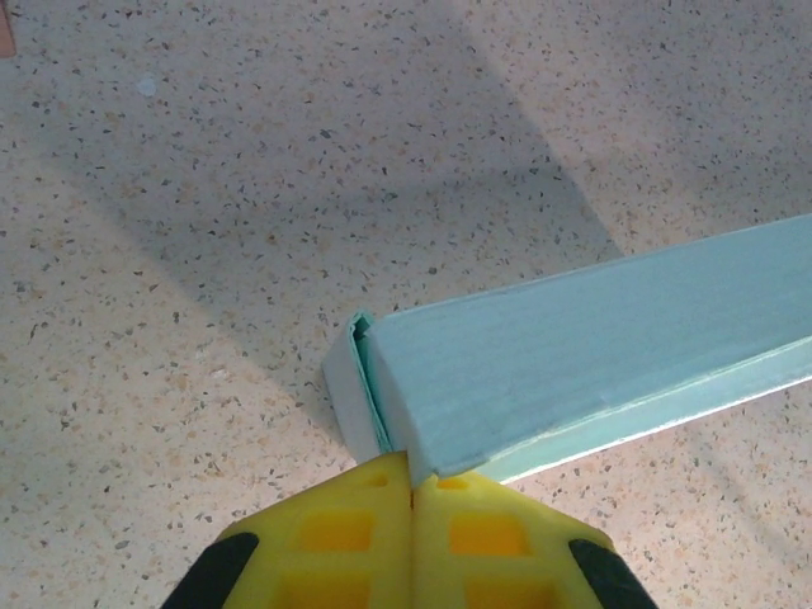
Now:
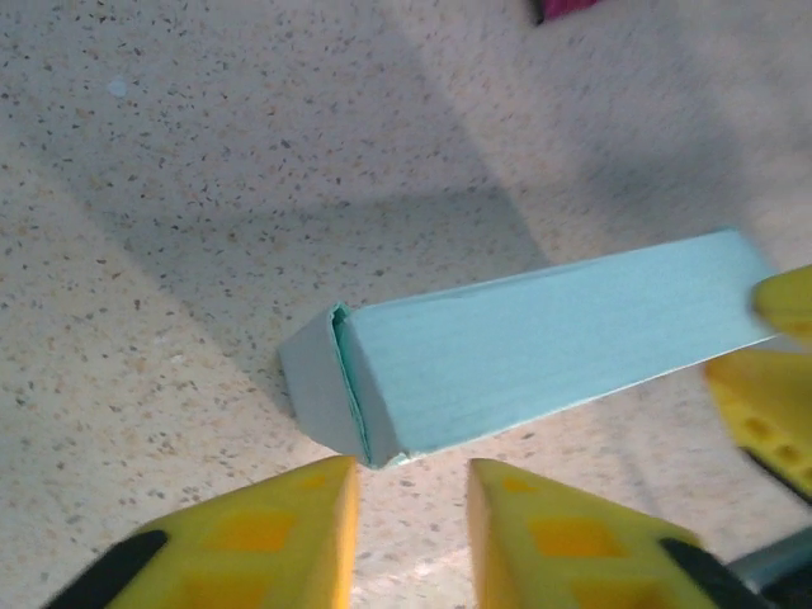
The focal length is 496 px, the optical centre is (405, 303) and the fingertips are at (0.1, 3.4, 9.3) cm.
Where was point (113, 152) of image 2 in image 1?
[145, 156]
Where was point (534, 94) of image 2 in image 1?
[603, 56]
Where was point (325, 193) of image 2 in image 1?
[370, 185]
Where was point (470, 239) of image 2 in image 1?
[533, 227]
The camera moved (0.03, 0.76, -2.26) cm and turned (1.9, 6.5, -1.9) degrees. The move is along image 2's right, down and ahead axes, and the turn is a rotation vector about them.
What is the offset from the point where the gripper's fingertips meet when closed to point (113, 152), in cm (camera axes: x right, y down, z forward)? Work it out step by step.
In image 1: (145, 156)
Lens distortion: small
With the camera's turn undone = (145, 156) rotated by (-1.9, -6.5, 1.9) degrees = (77, 154)
Disparity in x = 77 − 113 = -36 px
Pixels from centre = 77 − 405 = -328 px
Depth = (focal length × move right − pixels from centre × move ahead) ÷ disparity = (496 × 0.03 − (-328) × (-2.26)) ÷ (-36) = (14.88 − 741.28) ÷ (-36) = -726.4 ÷ (-36) = 20.2 cm
Right of the camera ≈ -12.1 cm
Down from the camera ≈ -6.2 cm
From the fingertips = (right, down, depth) − fingertips = (-12.1, -6.2, 20.2) − (0.1, 3.4, 9.3) = (-12.2, -9.6, 10.9) cm
Between the fingers? no
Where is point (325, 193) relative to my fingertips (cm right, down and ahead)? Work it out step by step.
In image 1: (370, 185)
Lens distortion: small
With the camera's turn undone = (370, 185) rotated by (-1.9, -6.5, 1.9) degrees = (317, 199)
Disparity in x = 317 − 325 = -8 px, too small to triangulate
Depth by eye ≈ 23.4 cm
Right of the camera = (x − centre x) × depth ÷ focal length = (325 − 405) × 23.4 ÷ 496 = -3.8 cm
Down from the camera = (y − centre y) × depth ÷ focal length = (193 − 303) × 23.4 ÷ 496 = -5.2 cm
From the fingertips = (right, down, depth) − fingertips = (-3.8, -5.2, 23.4) − (0.1, 3.4, 9.3) = (-3.9, -8.6, 14.1) cm
Between the fingers? no
